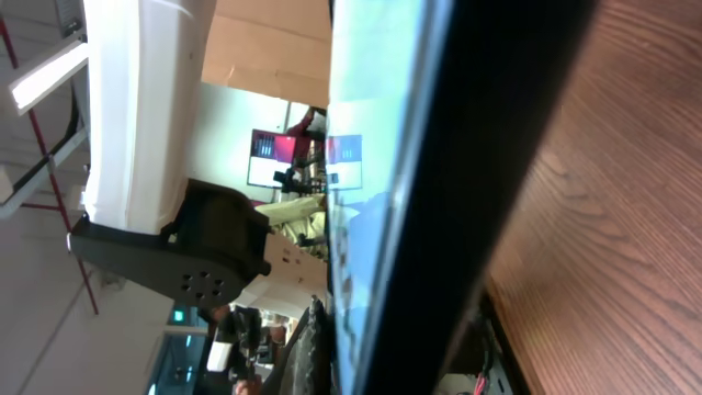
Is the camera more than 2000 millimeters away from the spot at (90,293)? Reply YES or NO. YES.
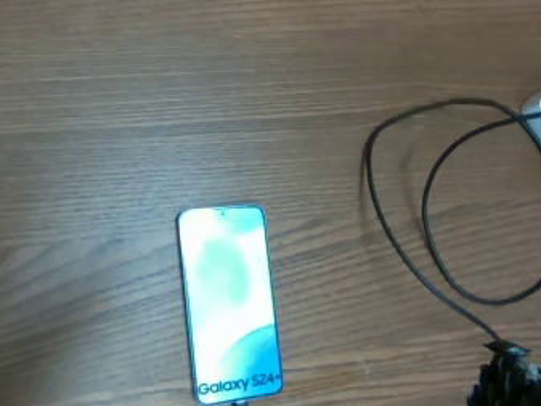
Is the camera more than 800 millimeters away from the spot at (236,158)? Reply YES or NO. NO.
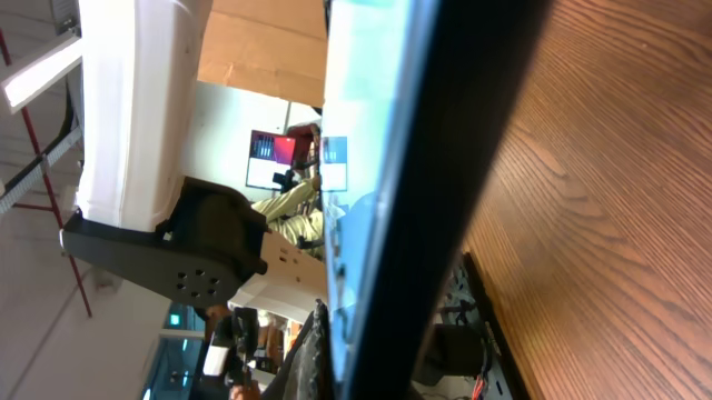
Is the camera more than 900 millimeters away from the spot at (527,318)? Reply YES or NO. NO.
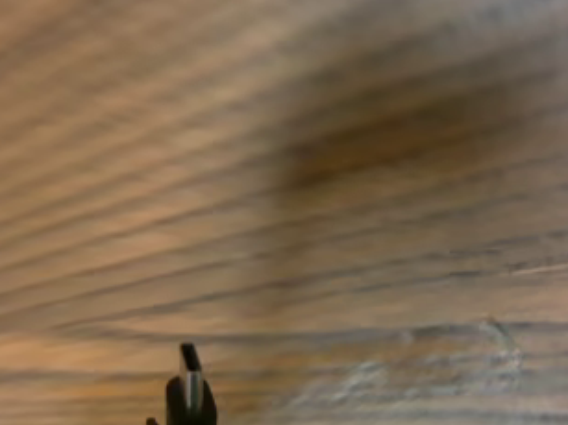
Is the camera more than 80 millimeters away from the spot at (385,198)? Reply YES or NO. YES.
